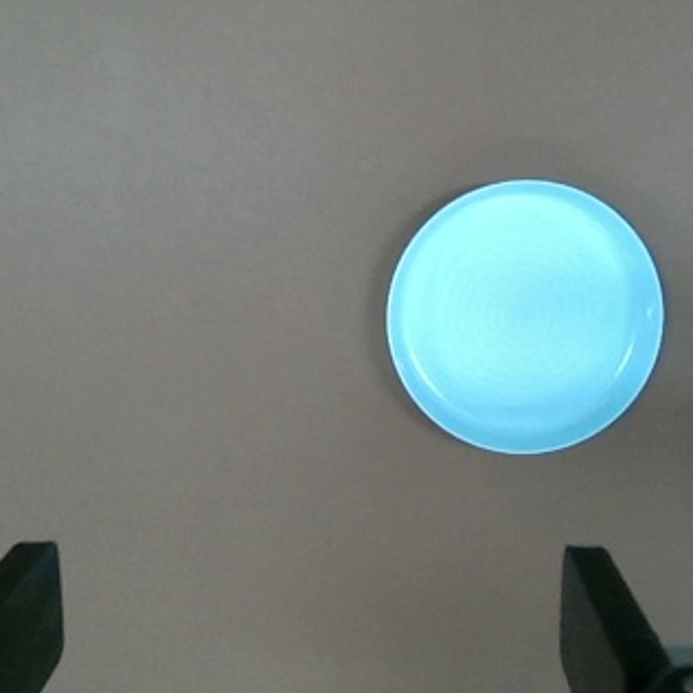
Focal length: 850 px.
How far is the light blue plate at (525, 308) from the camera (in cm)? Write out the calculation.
Real size ≈ 18.6 cm
Edge pixels: (389, 316), (663, 316)
Apparent size = 663 − 389 = 274 px
Distance = focal length × real size / apparent size = 850 × 18.6 / 274 = 57.7 cm
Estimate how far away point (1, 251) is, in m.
0.593
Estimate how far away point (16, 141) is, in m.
0.588
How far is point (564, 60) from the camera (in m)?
0.579
